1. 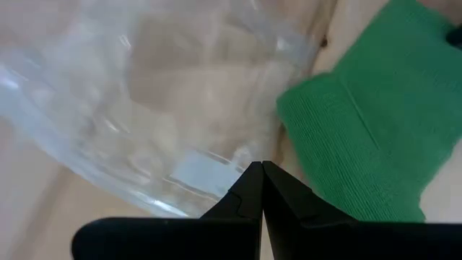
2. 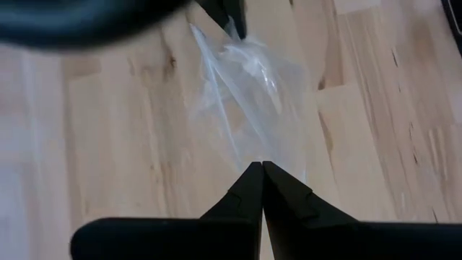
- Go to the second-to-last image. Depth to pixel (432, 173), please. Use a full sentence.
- Pixel (432, 173) sits 162 millimeters from the camera.
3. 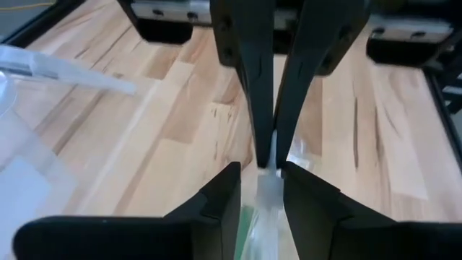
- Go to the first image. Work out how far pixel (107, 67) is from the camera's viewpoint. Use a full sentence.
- The z-distance from the camera to pixel (107, 67) is 171 millimeters.
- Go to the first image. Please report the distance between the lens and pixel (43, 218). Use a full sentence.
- The distance from the camera to pixel (43, 218) comes out to 154 millimeters.
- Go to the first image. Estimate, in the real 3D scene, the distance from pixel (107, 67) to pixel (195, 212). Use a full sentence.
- The direct distance between pixel (107, 67) and pixel (195, 212) works out to 122 millimeters.
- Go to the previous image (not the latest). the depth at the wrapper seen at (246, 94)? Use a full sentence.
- In camera coordinates, the wrapper seen at (246, 94) has a depth of 242 millimeters.
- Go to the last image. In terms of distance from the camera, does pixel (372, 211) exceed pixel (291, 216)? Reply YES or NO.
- NO.
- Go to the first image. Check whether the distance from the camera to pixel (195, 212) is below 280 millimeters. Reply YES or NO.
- YES.
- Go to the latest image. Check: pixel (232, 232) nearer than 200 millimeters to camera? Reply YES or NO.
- YES.
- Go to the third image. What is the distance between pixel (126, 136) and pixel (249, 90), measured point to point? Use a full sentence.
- The segment joining pixel (126, 136) and pixel (249, 90) has a length of 264 millimeters.
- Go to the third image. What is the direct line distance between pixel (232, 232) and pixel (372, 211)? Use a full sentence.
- The distance from pixel (232, 232) to pixel (372, 211) is 44 millimeters.
